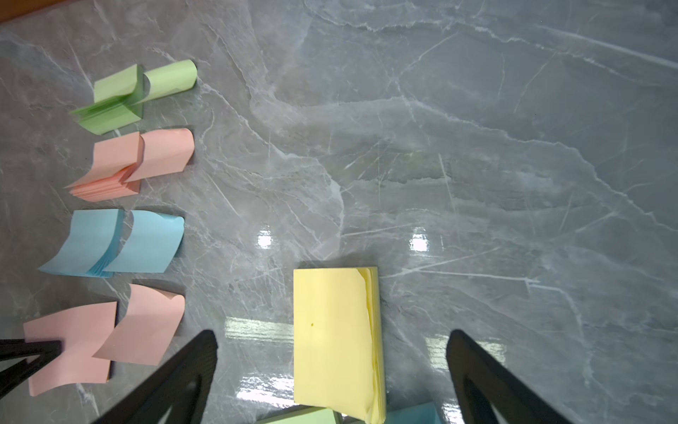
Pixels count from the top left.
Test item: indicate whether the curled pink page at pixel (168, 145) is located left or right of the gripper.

left

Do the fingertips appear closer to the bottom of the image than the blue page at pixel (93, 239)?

yes

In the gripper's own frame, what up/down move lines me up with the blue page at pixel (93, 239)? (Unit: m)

0.076 m down

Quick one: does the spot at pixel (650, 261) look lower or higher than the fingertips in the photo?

higher

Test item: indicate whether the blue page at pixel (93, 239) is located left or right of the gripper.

left

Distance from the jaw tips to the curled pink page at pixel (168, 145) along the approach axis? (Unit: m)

0.233 m

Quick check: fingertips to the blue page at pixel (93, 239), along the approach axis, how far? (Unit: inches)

7.1 in

